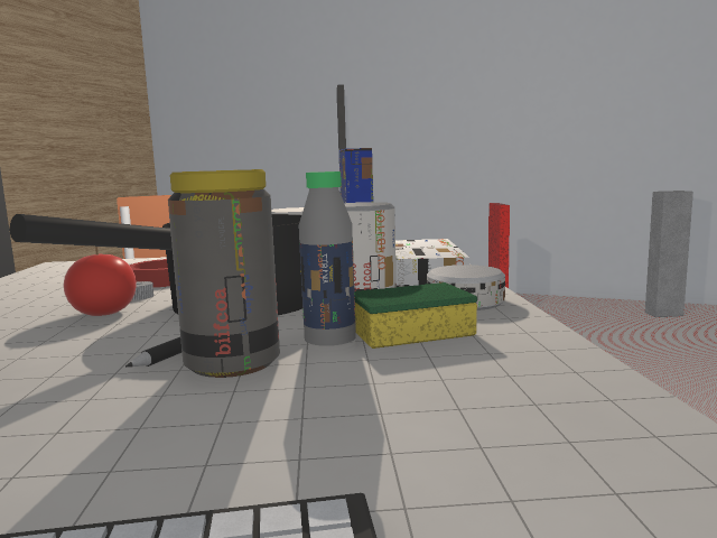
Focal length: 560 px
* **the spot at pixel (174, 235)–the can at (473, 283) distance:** 306 millimetres
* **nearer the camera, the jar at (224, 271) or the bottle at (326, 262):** the jar
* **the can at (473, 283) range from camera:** 576 millimetres
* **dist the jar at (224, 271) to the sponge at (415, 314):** 169 millimetres
